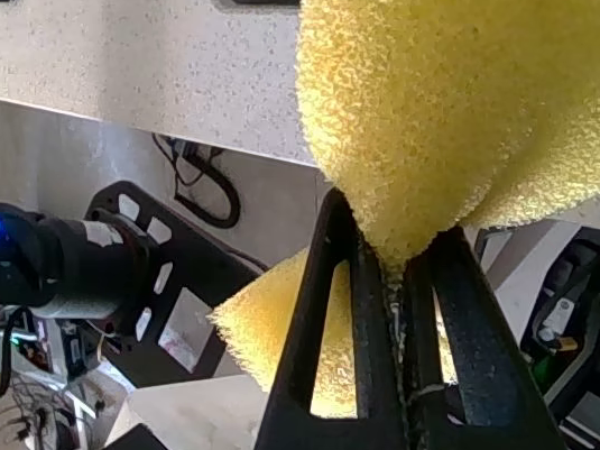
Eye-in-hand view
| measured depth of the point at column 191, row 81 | 0.543 m. |
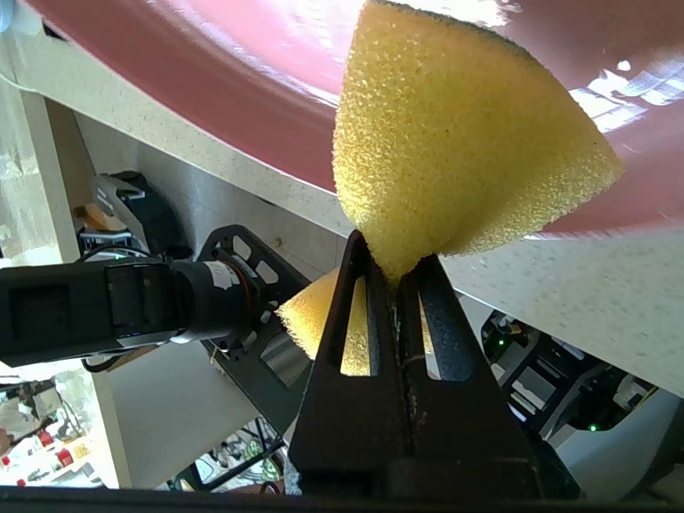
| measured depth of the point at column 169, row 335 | 0.432 m. |
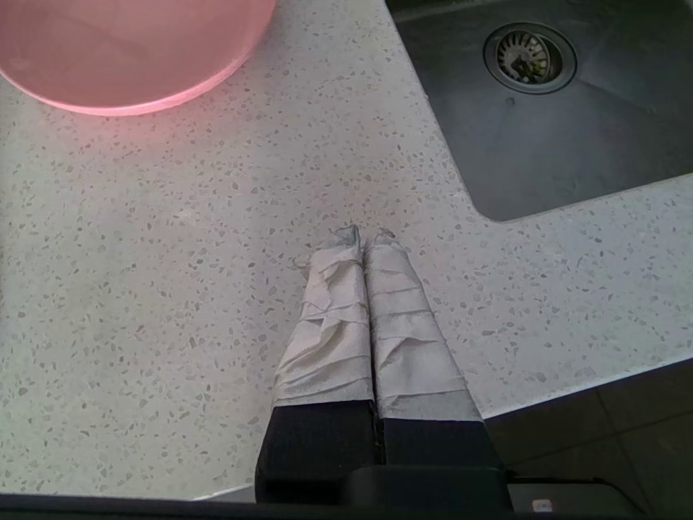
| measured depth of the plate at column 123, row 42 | 0.340 m. |
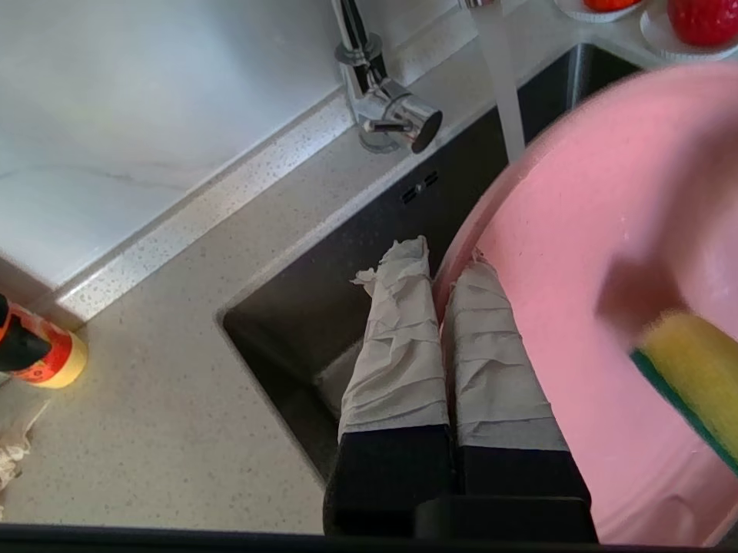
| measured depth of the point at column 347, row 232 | 0.553 m. |
